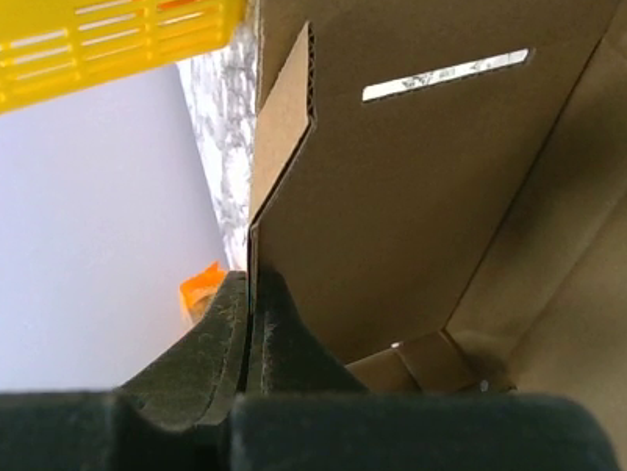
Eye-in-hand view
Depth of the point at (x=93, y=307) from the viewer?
That's 0.745 m.
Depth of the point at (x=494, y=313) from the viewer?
That's 0.200 m.
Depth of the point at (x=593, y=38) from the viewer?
That's 0.131 m.
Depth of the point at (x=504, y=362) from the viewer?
That's 0.201 m.
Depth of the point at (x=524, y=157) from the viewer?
That's 0.160 m.
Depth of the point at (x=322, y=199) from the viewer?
That's 0.140 m.
